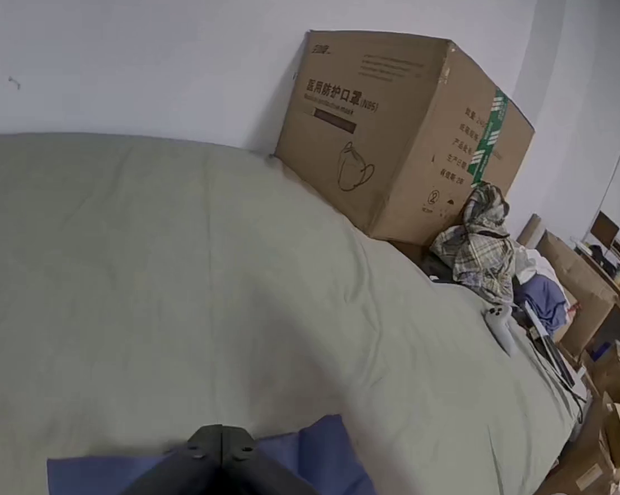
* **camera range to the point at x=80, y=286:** 28 cm
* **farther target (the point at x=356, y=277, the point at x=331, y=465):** the point at x=356, y=277
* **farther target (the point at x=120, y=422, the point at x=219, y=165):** the point at x=219, y=165
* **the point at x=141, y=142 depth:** 82 cm
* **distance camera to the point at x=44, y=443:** 14 cm
